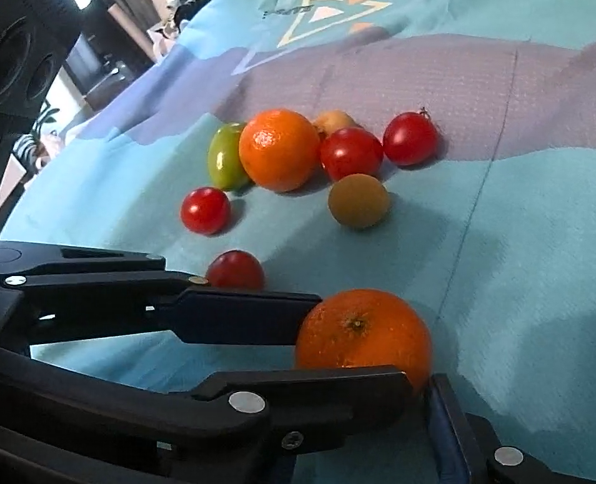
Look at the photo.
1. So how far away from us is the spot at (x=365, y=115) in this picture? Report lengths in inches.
8.8
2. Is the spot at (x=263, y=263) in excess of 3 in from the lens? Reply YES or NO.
YES
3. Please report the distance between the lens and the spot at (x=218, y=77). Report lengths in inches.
14.7
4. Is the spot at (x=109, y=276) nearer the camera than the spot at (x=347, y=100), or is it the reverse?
spot at (x=109, y=276)
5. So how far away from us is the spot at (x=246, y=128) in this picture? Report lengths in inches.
8.0
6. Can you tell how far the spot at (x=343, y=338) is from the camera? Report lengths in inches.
4.1
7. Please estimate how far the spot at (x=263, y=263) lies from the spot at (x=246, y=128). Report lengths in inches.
3.0
